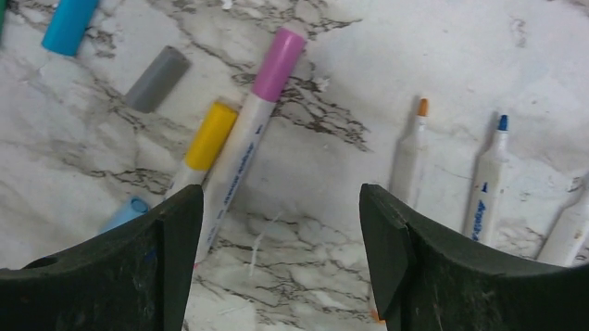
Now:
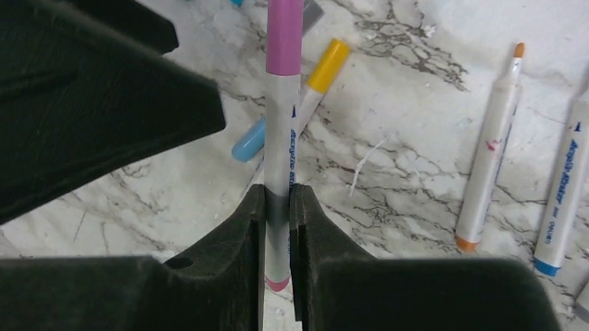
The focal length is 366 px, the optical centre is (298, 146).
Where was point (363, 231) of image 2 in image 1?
[270, 310]
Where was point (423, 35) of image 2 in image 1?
[316, 89]
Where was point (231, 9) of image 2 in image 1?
[63, 61]
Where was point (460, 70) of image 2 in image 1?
[361, 129]
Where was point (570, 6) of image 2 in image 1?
[471, 55]
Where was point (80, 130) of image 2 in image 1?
moved
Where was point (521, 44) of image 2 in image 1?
[425, 101]
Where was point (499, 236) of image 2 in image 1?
hidden
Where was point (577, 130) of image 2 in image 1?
[484, 190]
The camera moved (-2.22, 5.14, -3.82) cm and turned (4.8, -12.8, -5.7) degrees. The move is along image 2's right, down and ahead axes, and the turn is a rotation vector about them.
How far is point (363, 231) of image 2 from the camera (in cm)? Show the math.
Match in image 1: (270, 310)
Lens distortion: small
Corrected for the turn = (270, 310) rotated by (-4.8, 12.8, 5.7) degrees = (334, 349)
Shift in y = 349 - 231 = 118 px
Pixels from centre = 349 - 146 = 203 px
Depth = (focal length · move down - pixels from centre · move ahead) / shift = (366 · 5.14 - 203 · (-3.82)) / 118 = (1881.24 - (-775.46)) / 118 = 2656.7 / 118 = 22.5 cm
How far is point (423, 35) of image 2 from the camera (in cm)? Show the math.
Match in image 1: (316, 89)
Lens distortion: small
Corrected for the turn = (316, 89) rotated by (-4.8, 12.8, 5.7) degrees = (404, 125)
Shift in y = 125 - 35 = 90 px
Pixels from centre = 125 - 146 = -21 px
Depth = (focal length · move down - pixels from centre · move ahead) / shift = (366 · 5.14 - (-21) · (-3.82)) / 90 = (1881.24 - 80.22) / 90 = 1801.02 / 90 = 20.0 cm
